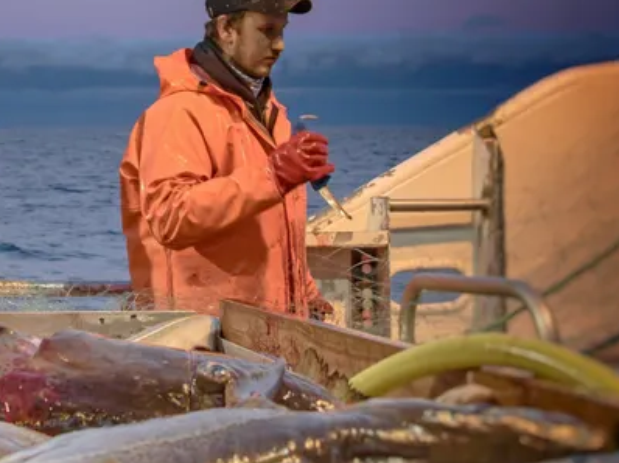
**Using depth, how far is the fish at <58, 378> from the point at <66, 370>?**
2.4 centimetres

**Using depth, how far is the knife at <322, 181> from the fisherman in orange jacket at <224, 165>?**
38.5 centimetres

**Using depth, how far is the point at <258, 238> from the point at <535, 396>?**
209.9 centimetres

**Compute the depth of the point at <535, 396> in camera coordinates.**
231.1 centimetres

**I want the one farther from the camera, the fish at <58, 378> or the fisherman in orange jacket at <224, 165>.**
the fisherman in orange jacket

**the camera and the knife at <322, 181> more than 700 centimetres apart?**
no

